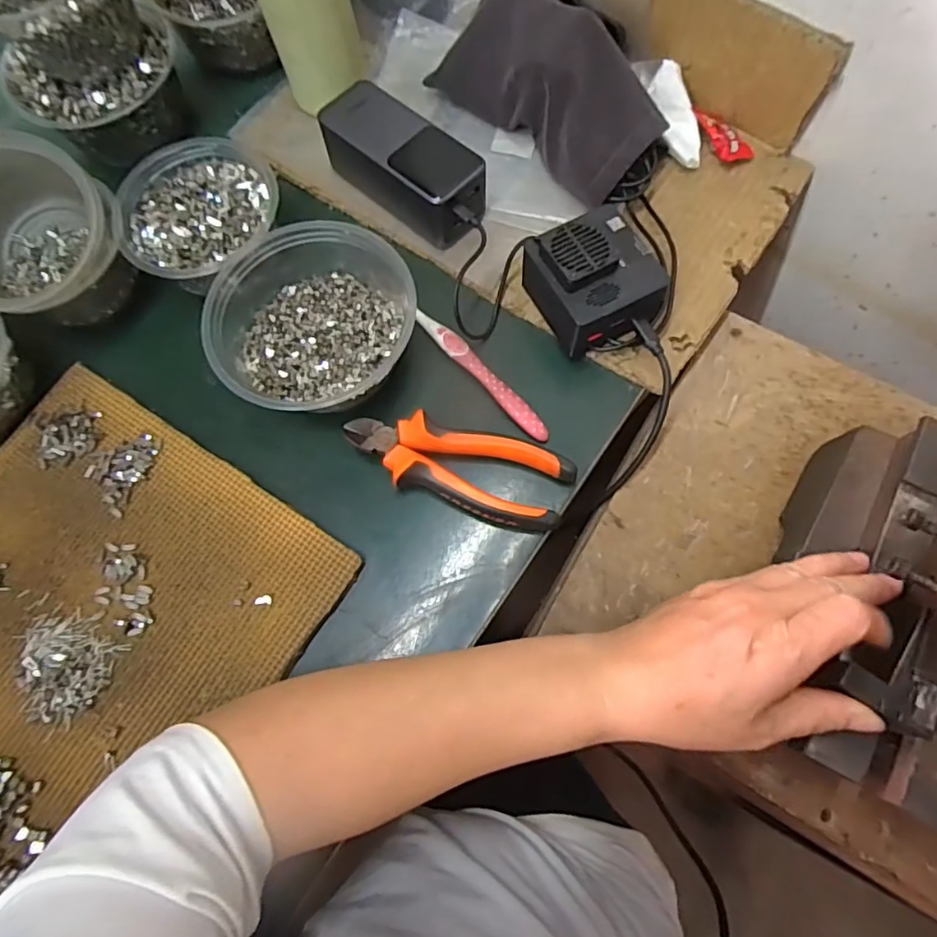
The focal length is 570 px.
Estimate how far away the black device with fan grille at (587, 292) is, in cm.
39.4
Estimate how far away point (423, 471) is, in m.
0.367
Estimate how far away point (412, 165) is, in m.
0.408
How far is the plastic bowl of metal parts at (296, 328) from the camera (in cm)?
39.4
